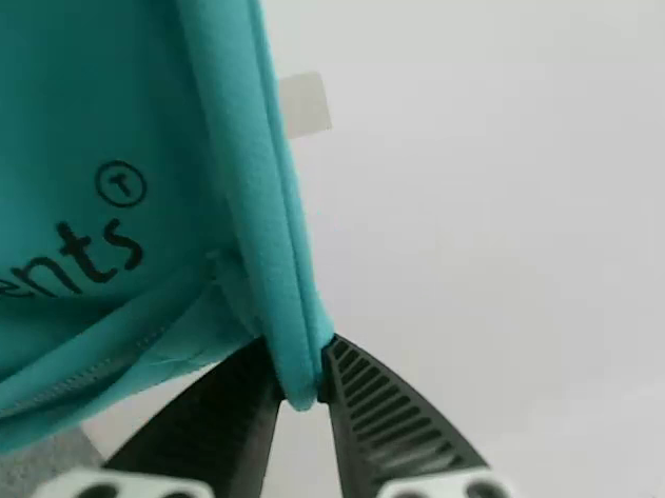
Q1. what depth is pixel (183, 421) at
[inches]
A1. around 3.6 in

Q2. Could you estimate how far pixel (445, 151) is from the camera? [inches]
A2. around 16.7 in

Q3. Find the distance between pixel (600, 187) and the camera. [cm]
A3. around 44.6 cm

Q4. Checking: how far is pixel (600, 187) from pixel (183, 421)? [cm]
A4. around 46.2 cm

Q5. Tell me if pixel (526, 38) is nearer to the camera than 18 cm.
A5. no

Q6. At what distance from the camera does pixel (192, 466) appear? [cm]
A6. around 8.1 cm

